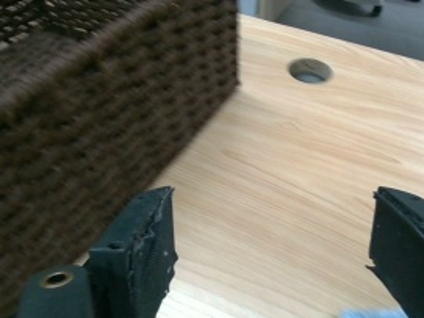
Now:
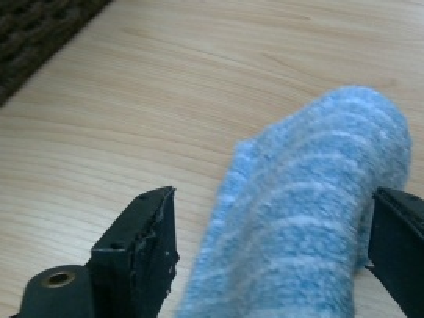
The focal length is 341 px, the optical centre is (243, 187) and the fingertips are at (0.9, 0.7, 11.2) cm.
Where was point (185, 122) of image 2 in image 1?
[283, 270]
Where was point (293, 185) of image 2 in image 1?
out of view
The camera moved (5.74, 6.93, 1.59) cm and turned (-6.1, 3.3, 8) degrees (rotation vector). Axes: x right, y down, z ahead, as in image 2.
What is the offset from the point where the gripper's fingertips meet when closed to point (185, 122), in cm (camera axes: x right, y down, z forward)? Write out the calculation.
In image 1: (283, 270)
Lens distortion: small
With the camera's turn undone = (283, 270) rotated by (6.1, -3.3, -8) degrees = (271, 227)
Disparity in y = 227 − 122 = 105 px
Pixels from centre = 227 − 187 = 40 px
Depth = (focal length × move down − pixels from centre × move ahead) ÷ disparity = (341 × 6.93 − 40 × 1.59) ÷ 105 = (2363.13 − 63.6) ÷ 105 = 2299.53 ÷ 105 = 21.9 cm
Right of the camera = (x − centre x) × depth ÷ focal length = (185 − 243) × 21.9 ÷ 341 = -3.7 cm
Down from the camera = (y − centre y) × depth ÷ focal length = (122 − 187) × 21.9 ÷ 341 = -4.2 cm
Offset = (right, down, depth) − fingertips = (-3.7, -4.2, 21.9) − (0.9, 0.7, 11.2) = (-4.6, -4.9, 10.7) cm
Between the fingers? no
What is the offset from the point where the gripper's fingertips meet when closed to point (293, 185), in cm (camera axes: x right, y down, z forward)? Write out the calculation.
In image 1: out of view, so can't triangulate
Estimated depth ≈ 12.2 cm
Right of the camera = (x − centre x) × depth ÷ focal length = (293 − 243) × 12.2 ÷ 341 = 1.8 cm
Down from the camera = (y − centre y) × depth ÷ focal length = (185 − 187) × 12.2 ÷ 341 = -0.1 cm
Offset = (right, down, depth) − fingertips = (1.8, -0.1, 12.2) − (0.9, 0.7, 11.2) = (0.9, -0.8, 1.0) cm
Between the fingers? maybe
